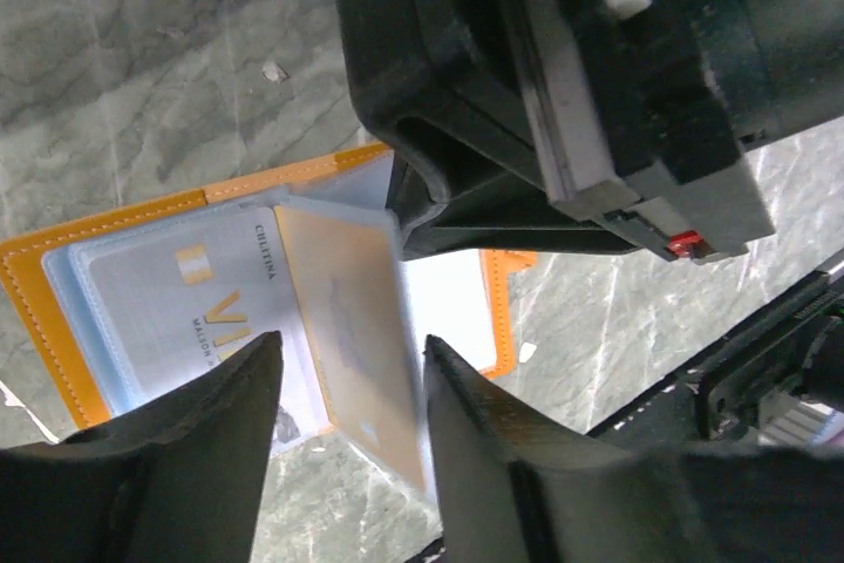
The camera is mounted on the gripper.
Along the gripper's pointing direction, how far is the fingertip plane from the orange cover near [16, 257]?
Approximately 0.4 inches
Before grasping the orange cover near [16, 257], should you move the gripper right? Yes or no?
No
